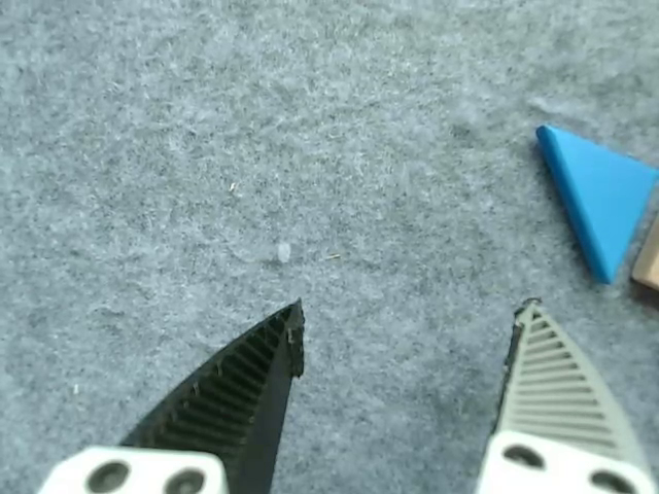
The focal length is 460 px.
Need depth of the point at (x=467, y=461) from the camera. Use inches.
5.5 inches
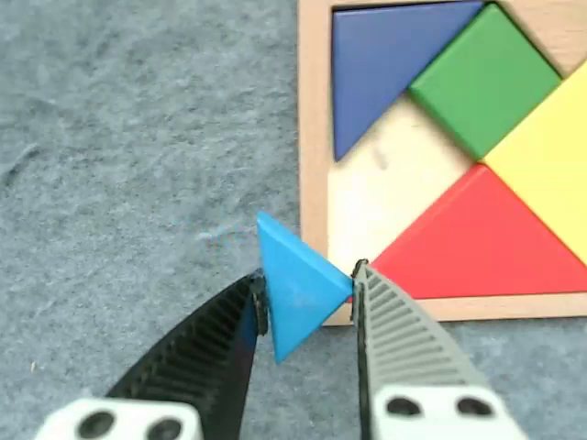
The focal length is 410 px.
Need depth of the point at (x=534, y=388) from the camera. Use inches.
6.7 inches
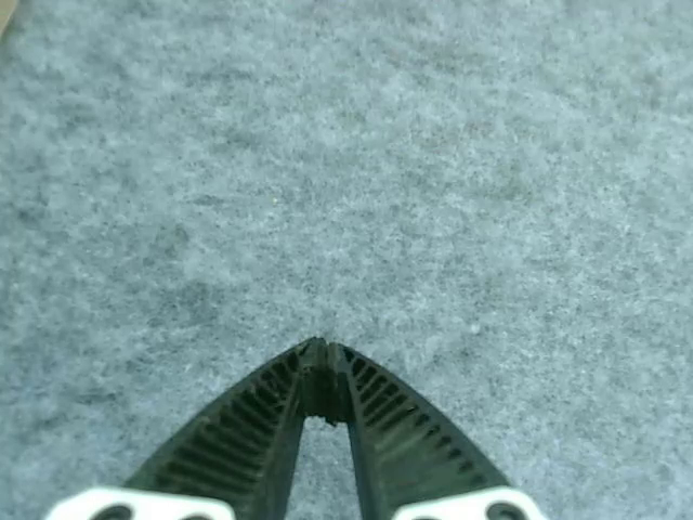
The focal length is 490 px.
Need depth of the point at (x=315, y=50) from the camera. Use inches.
6.1 inches
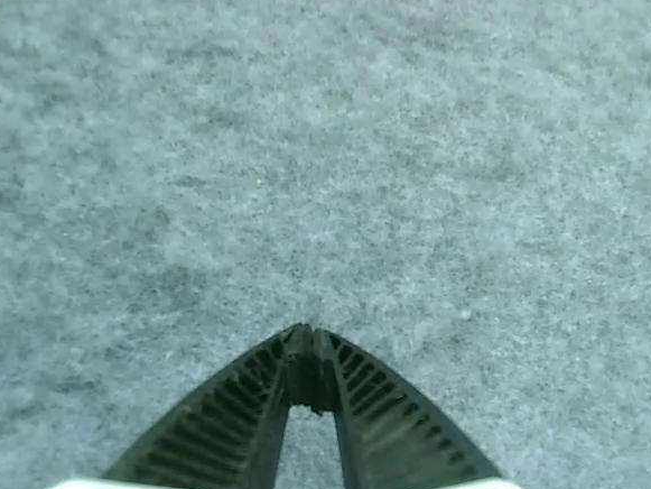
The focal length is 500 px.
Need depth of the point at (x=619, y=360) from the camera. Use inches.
6.0 inches
